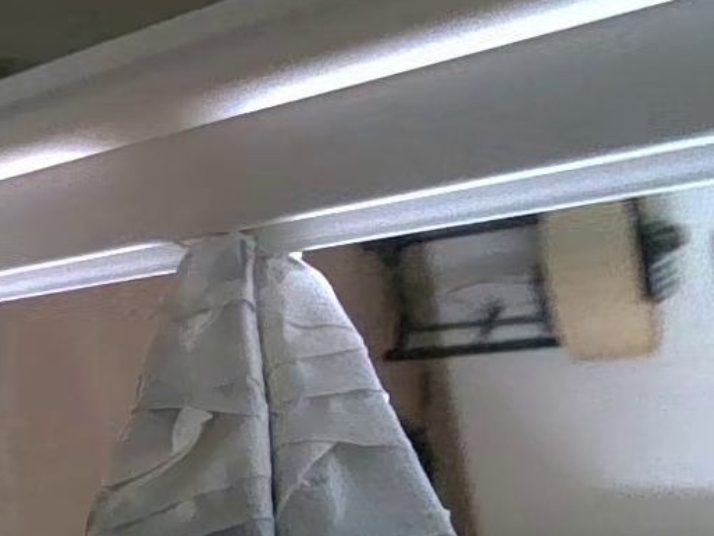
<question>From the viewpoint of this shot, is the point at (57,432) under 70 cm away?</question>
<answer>no</answer>
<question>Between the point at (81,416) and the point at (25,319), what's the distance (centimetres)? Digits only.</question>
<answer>18.3</answer>
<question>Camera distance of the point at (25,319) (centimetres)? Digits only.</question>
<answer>116.1</answer>
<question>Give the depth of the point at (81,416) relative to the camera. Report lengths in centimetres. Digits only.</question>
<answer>125.9</answer>
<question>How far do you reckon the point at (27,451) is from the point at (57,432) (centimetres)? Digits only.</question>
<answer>6.7</answer>
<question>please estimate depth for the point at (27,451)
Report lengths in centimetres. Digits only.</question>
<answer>114.0</answer>
